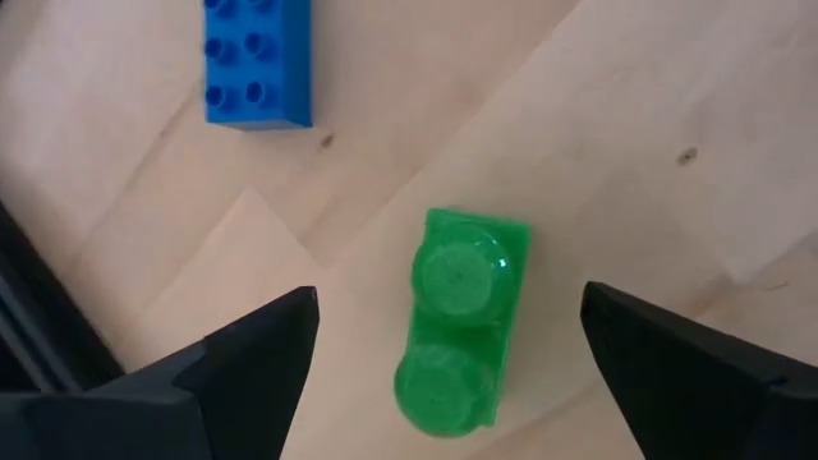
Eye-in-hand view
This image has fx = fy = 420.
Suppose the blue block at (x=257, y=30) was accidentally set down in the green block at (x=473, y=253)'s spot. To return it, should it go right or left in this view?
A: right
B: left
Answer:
B: left
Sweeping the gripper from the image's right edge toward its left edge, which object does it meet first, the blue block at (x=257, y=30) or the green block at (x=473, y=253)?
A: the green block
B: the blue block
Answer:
A: the green block
